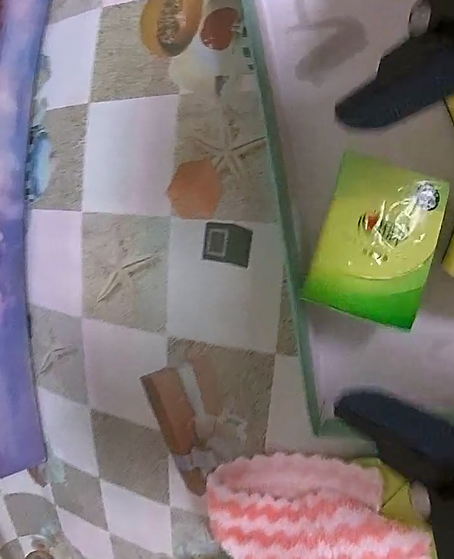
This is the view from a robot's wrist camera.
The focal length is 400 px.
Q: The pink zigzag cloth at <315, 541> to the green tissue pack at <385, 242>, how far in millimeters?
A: ~156 mm.
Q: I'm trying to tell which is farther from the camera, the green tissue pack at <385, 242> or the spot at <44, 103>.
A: The spot at <44, 103>.
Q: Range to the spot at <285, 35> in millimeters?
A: ~168 mm.
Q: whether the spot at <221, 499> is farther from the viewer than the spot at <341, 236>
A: Yes.
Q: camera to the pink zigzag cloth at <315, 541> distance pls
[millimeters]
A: ~173 mm.
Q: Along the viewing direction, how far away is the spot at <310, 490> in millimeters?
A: ~195 mm.
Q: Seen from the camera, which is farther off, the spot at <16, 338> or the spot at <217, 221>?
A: The spot at <16, 338>.
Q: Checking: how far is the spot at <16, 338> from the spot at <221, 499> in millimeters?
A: ~176 mm.
